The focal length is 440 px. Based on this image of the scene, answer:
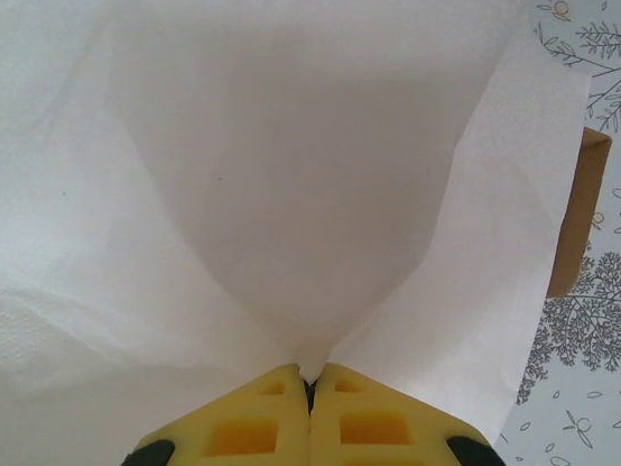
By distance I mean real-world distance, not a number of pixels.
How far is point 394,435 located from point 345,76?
14.4cm

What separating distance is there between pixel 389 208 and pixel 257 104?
66 millimetres

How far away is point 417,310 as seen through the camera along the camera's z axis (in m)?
0.157

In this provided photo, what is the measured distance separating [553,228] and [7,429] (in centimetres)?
20.7

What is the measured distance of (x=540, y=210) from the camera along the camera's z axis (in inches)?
6.60

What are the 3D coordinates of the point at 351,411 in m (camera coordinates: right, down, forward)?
(0.007, 0.029, 0.072)

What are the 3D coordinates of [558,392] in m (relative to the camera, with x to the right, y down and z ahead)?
(0.120, 0.077, 0.213)

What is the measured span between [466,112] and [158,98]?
126 mm

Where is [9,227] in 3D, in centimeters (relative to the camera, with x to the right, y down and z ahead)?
(-10.7, -0.2, 15.3)

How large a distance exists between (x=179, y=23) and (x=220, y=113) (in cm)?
4.1

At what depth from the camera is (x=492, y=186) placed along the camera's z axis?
0.574 feet

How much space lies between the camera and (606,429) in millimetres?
215

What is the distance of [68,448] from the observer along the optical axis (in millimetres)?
151

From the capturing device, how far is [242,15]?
0.575ft

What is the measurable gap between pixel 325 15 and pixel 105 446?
0.184 metres

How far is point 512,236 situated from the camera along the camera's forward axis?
16.8 centimetres

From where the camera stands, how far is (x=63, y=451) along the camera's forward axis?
15.0 cm

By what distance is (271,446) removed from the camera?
72 millimetres
